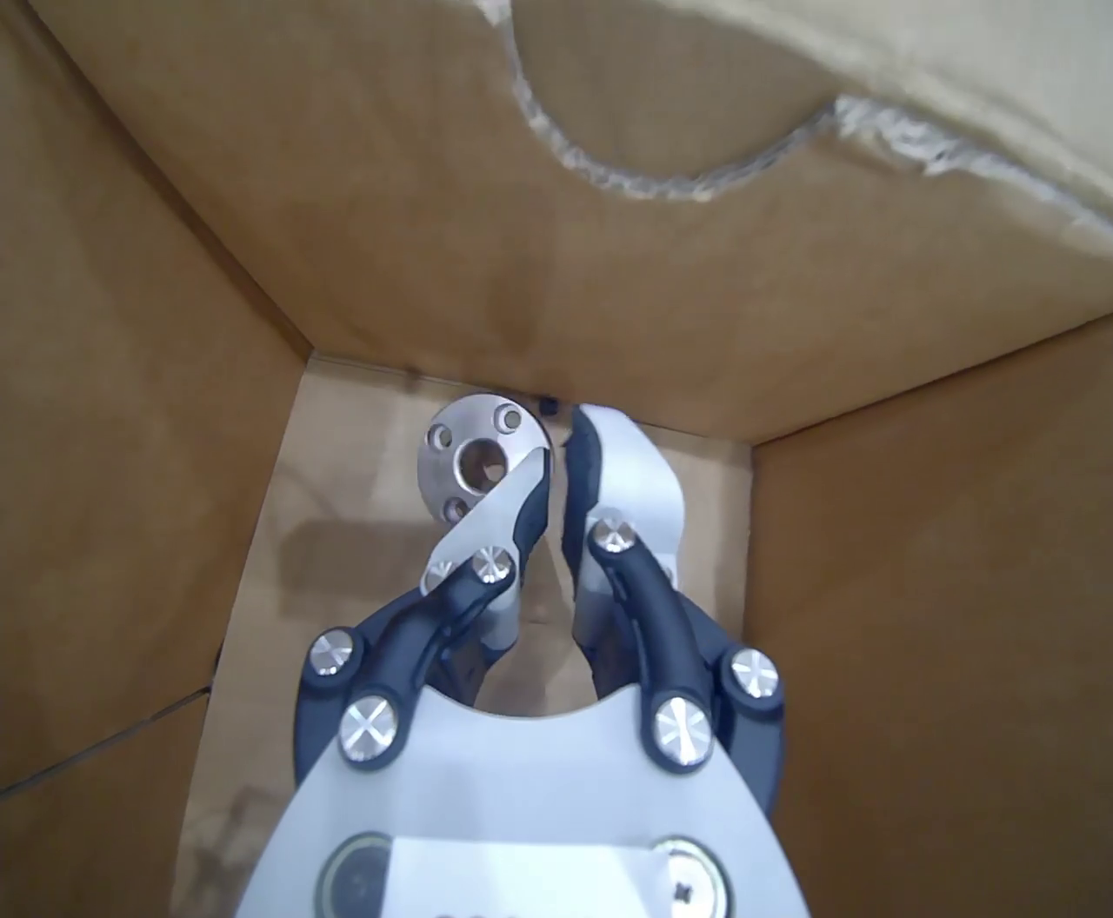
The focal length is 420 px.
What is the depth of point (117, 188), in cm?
8.0
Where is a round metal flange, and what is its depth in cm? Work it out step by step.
Position in the image: (476, 438)
Edge pixels: (420, 489), (524, 406)
Size in pixels = sqrt((524 - 420)**2 + (489 - 406)**2) = 133 px
Physical size ~ 5.0 cm
Distance from the camera = focal length * physical size / size in pixels = 420 * 5.0 / 133 = 15.8 cm
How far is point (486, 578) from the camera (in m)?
0.085
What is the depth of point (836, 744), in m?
0.140
